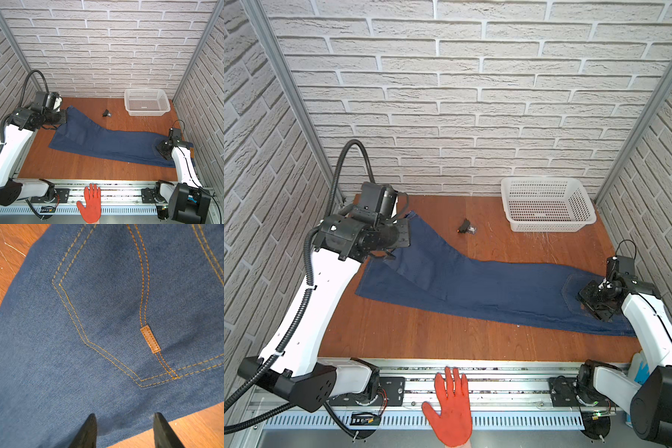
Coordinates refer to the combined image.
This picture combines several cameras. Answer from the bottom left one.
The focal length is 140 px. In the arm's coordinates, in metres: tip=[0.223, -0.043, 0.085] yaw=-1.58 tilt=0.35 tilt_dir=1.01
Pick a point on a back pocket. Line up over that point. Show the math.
Back pocket: at (117, 308)
Spot straight below the gripper: (140, 375)
Gap right in the image ~ -0.024 m
Gap up in the image ~ 0.067 m
Image right, in the arm's axes = (cos(yaw), sin(yaw)) = (cos(-1.58), sin(-1.58)) = (-0.009, -1.000)
Image up, in the arm's axes = (-sin(yaw), cos(yaw)) = (1.000, -0.009)
Move = gap right * image right + gap up * image up = -0.024 * (-0.009, -1.000) + 0.067 * (1.000, -0.009) = (0.067, 0.023) m
Goal = tip + move = (0.223, -0.043) + (0.067, 0.023) = (0.290, -0.020) m
Distance to move = sqrt(0.067**2 + 0.023**2) = 0.071 m
Lined up before the move (within 0.02 m)? 0.071 >= 0.02, so no
